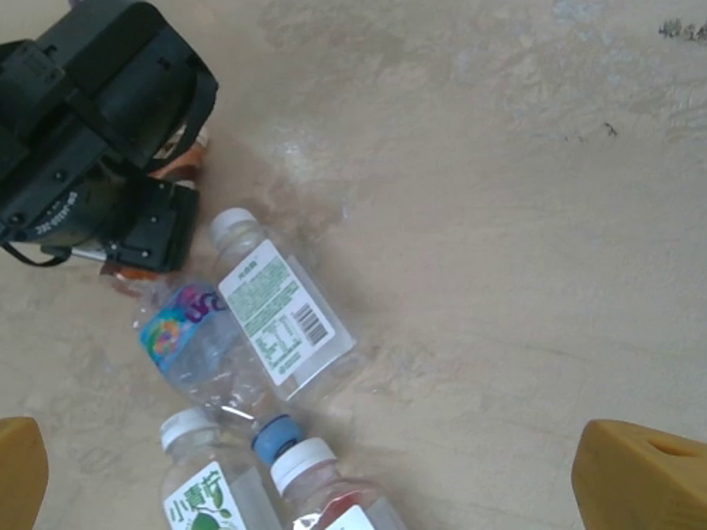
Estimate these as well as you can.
(1) Should the white-label bottle seen at column 218, row 508 be moved right or left so that it lands in the horizontal middle of the photo?
Solution: right
(2) Judging by the photo, are the gripper fingertips left of the blue-capped bottle seen at column 190, row 336 or right of it?
Solution: right
(3) If the goal is to widen the gap to the white-label bottle seen at column 218, row 508, should the gripper travel up or down in the image?
Solution: up
